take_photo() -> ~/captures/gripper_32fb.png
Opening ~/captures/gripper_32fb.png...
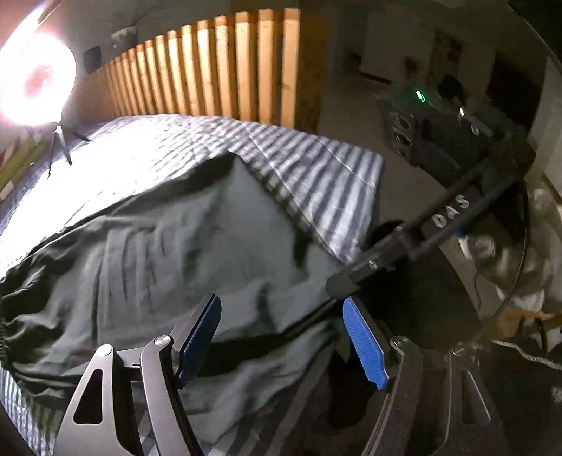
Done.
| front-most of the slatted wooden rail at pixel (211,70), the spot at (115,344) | The spot at (115,344) |
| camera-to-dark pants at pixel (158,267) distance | 187 mm |
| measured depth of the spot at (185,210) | 238 mm |
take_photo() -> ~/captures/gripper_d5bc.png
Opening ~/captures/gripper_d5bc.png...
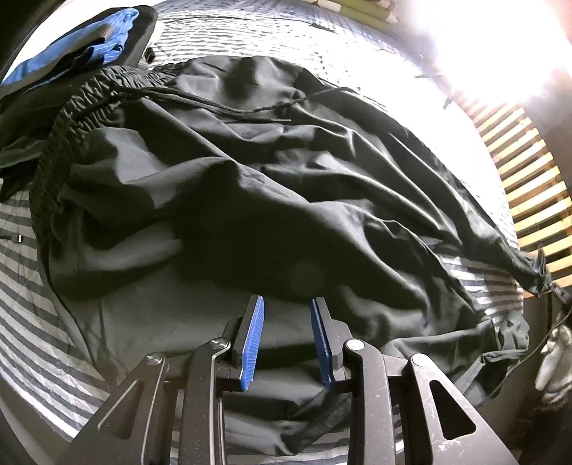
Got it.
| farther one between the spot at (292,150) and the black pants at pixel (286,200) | The spot at (292,150) |
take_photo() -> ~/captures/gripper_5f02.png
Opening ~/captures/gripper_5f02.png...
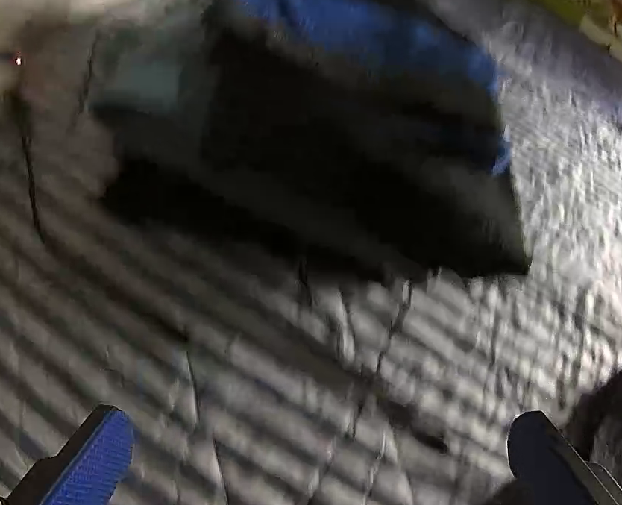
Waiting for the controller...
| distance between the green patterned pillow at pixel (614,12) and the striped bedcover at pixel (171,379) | 1508 mm |
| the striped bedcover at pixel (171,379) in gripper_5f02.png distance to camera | 265 mm |
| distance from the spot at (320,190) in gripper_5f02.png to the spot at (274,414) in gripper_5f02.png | 136 mm |
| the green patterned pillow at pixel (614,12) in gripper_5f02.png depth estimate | 1034 mm |
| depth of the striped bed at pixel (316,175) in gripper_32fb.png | 293 mm |
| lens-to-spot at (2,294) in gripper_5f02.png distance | 265 mm |
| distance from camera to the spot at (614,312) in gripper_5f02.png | 389 mm |
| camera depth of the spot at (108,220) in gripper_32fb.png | 205 mm |
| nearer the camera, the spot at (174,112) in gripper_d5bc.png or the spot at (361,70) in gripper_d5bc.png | The spot at (174,112) in gripper_d5bc.png |
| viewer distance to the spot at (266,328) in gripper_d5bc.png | 158 mm |
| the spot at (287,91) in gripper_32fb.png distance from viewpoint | 364 mm |
